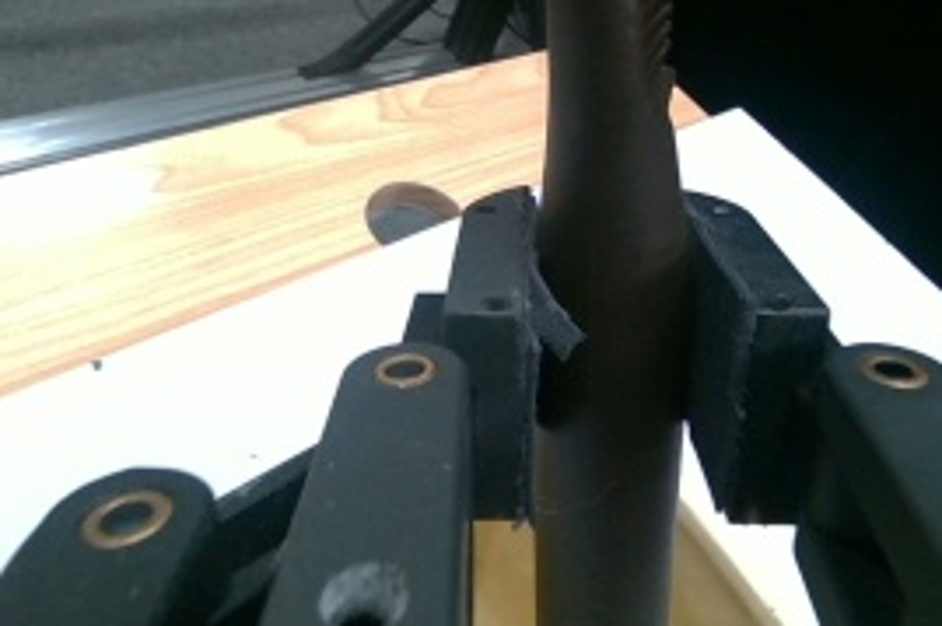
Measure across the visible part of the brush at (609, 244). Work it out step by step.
True size: about 1.8 cm
Edges: (536, 244), (690, 245)
Apparent size = sqrt((690 - 536)^2 + (245 - 244)^2) = 154 px
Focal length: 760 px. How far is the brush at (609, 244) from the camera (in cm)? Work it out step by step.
Distance = focal length * true size / apparent size = 760 * 1.8 / 154 = 8.9 cm
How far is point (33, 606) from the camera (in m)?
0.05
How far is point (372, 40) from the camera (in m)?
1.42
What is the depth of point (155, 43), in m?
1.31
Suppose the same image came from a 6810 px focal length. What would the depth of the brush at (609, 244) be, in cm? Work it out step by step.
Distance = focal length * true size / apparent size = 6810 * 1.8 / 154 = 79.6 cm
